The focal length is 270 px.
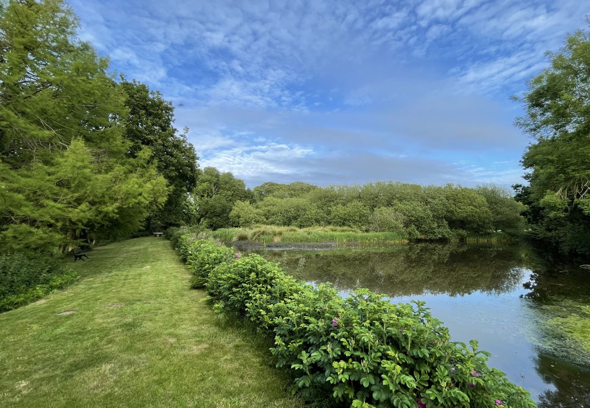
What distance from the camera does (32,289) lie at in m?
6.41

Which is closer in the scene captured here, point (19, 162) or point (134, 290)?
point (134, 290)

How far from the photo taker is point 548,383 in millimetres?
3877

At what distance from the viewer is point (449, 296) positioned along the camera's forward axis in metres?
8.20

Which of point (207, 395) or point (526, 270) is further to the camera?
point (526, 270)

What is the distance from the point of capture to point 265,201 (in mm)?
37531

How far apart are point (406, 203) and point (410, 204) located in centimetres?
58

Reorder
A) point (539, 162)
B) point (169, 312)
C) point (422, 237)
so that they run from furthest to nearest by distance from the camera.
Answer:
point (422, 237) → point (539, 162) → point (169, 312)

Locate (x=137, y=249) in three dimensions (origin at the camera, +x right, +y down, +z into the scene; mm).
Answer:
(-8921, 2588, 15125)

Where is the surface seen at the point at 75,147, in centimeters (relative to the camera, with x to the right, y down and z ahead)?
(-603, -156, 732)

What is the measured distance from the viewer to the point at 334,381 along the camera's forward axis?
2.11m

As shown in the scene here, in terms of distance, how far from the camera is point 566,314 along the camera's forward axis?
650 cm

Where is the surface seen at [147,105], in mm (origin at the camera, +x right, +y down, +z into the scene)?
(-11333, -7573, 20453)

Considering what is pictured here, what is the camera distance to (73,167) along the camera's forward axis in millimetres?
6836

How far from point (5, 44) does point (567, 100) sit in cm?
2281

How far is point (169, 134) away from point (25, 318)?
1822cm

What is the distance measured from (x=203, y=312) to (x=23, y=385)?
2656 millimetres

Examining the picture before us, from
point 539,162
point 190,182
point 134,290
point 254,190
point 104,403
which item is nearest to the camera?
point 104,403

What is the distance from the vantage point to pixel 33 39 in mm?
7453

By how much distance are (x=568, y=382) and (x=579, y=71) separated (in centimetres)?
1793

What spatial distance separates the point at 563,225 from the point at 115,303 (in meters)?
30.1

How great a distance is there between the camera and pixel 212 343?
4.05 m

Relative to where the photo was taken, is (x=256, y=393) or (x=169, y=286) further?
(x=169, y=286)
